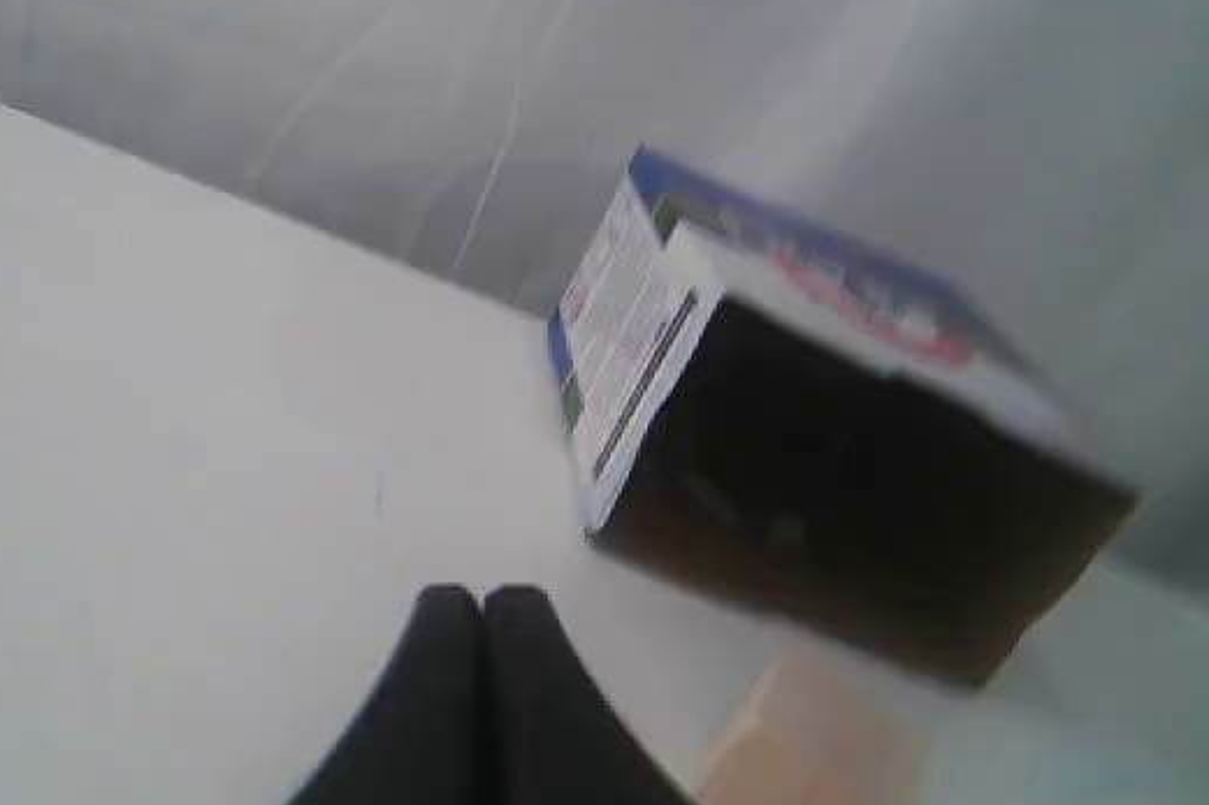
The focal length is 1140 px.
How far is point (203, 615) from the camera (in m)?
0.39
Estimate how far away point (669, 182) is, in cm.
62.2
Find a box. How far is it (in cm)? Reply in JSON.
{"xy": [815, 439], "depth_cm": 52.2}
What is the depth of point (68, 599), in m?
0.37
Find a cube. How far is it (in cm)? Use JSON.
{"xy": [811, 780], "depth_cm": 37.9}
